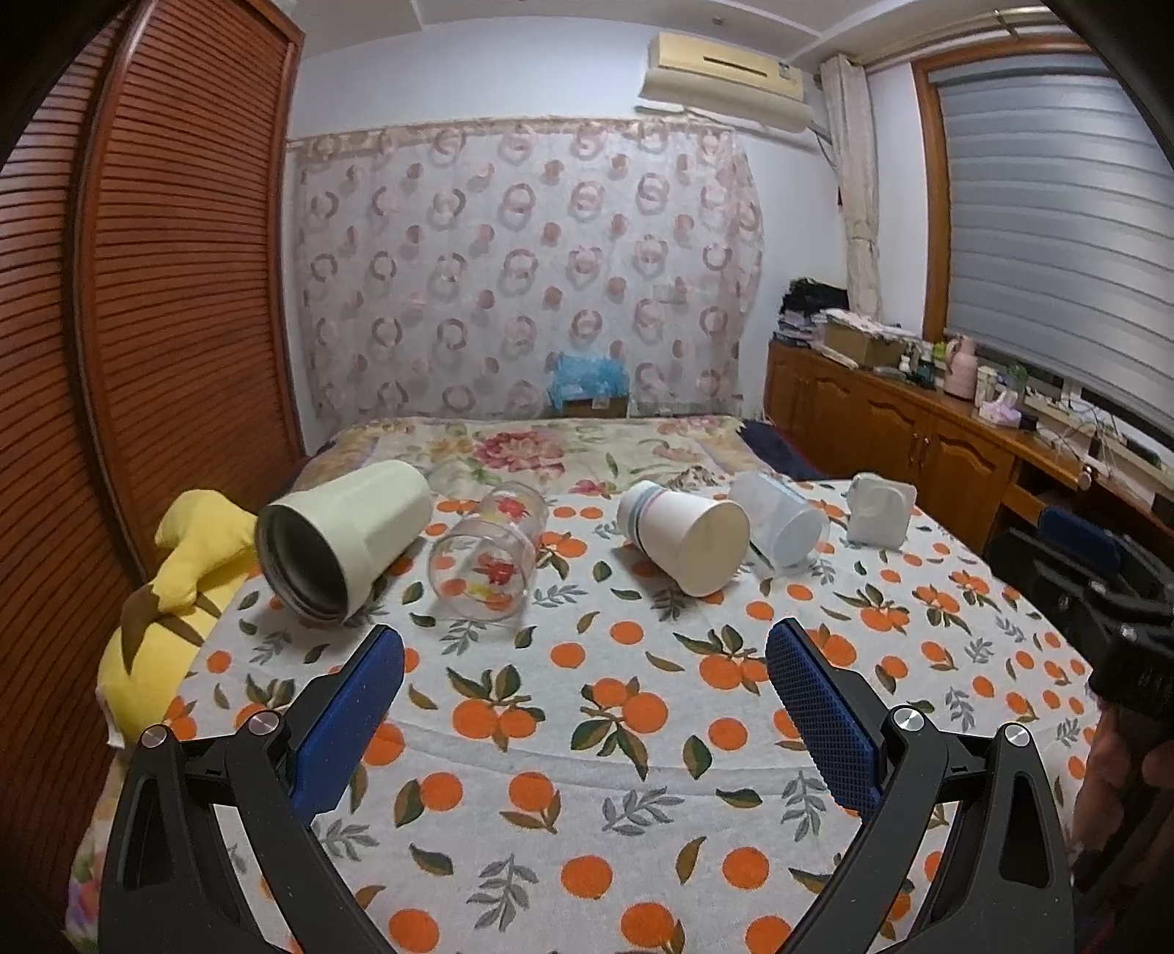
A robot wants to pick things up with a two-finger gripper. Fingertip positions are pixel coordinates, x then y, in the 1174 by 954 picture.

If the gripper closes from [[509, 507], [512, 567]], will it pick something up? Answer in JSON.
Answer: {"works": false, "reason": "finger_hits_object"}

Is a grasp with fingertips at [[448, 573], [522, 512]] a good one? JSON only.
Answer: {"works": false, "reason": "finger_hits_object"}

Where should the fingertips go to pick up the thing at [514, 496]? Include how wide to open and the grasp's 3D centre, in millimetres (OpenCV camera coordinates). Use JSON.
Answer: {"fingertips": [[426, 548], [550, 531]], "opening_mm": 90, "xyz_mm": [-69, 29, 313]}

